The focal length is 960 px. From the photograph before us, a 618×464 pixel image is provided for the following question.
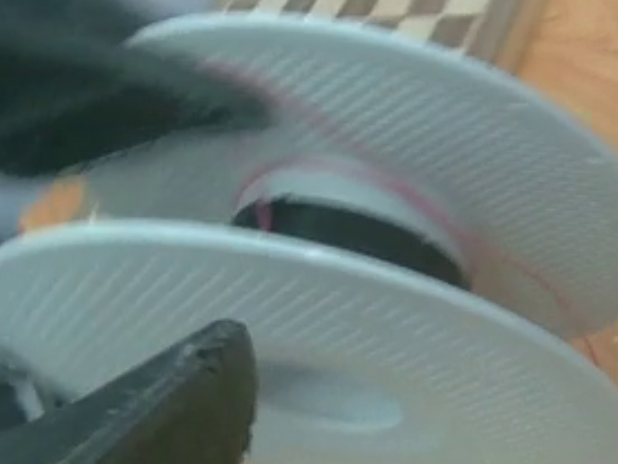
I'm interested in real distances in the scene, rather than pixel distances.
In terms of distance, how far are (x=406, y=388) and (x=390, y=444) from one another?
0.06m

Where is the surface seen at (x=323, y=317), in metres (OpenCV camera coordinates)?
(0.005, 0.021, 0.237)

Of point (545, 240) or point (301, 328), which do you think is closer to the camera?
point (301, 328)

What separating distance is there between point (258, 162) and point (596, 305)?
12.5cm

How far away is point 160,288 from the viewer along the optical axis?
247 mm

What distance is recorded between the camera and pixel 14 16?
0.27 meters

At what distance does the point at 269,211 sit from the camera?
290 millimetres

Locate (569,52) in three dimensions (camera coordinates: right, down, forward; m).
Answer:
(0.166, -0.114, 0.591)

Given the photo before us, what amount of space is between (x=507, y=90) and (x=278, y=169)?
7.8cm

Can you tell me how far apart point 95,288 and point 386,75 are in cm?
9.1

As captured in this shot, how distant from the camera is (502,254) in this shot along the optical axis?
303 mm

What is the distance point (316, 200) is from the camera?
28.7 cm

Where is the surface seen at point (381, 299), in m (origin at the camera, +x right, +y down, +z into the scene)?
(0.018, 0.015, 0.222)

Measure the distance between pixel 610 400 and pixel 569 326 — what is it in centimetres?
9.4

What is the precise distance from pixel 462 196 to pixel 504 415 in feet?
0.22

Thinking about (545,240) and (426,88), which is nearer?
(426,88)

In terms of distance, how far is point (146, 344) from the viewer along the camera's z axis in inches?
11.07

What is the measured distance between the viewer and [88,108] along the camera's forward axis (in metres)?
0.28

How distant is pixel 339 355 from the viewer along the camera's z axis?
0.26 meters

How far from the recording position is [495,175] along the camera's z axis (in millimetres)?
272
